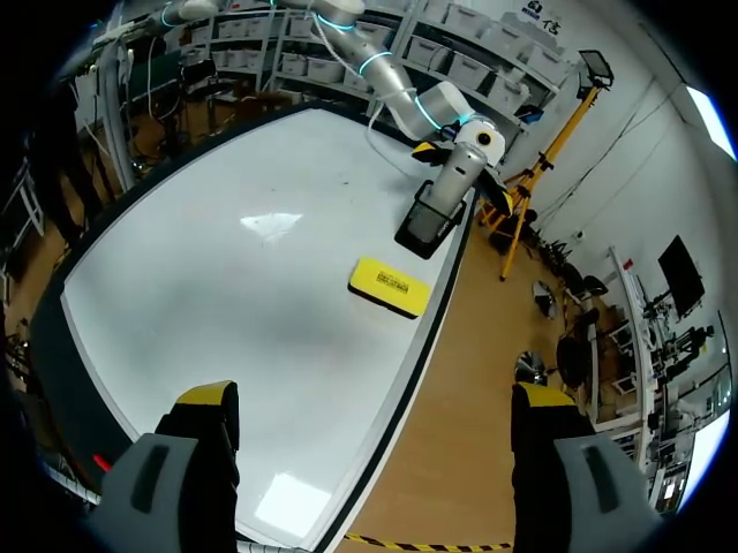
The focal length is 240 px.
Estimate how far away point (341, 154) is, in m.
0.52
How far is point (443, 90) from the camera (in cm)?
35.9
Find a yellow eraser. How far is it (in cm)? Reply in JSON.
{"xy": [375, 281], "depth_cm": 32.8}
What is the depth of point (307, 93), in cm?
176.7
